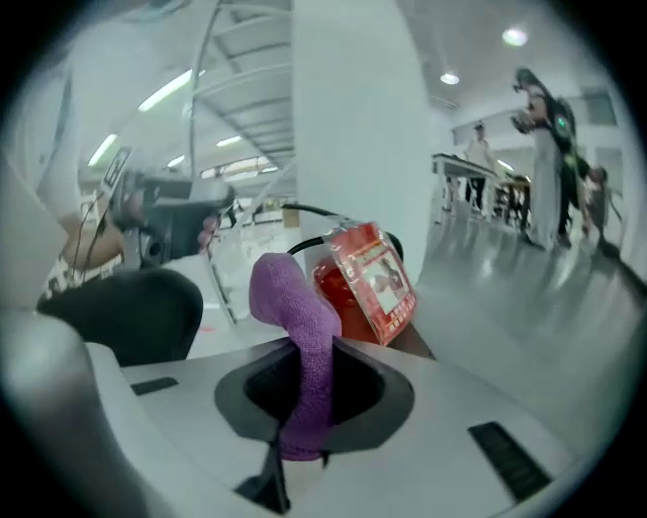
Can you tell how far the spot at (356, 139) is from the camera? 20.5 centimeters
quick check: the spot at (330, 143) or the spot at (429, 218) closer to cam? The spot at (330, 143)
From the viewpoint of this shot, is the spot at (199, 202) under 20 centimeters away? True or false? True
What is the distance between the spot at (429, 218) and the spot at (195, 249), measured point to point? 38.7 centimeters
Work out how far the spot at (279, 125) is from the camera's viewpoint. 76.5 centimeters
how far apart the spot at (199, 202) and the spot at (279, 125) 103.6 centimeters
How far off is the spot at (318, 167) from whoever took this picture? 22.1 centimeters
